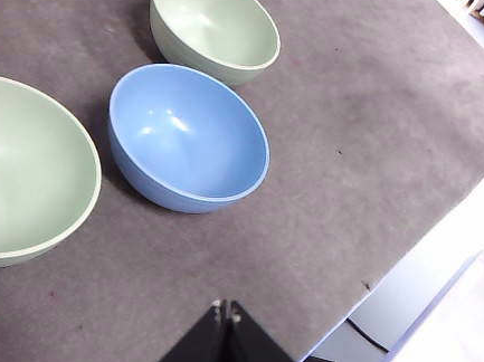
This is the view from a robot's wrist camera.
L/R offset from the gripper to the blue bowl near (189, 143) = Left: 0.033 metres.
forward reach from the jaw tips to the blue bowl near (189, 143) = 0.340 metres.
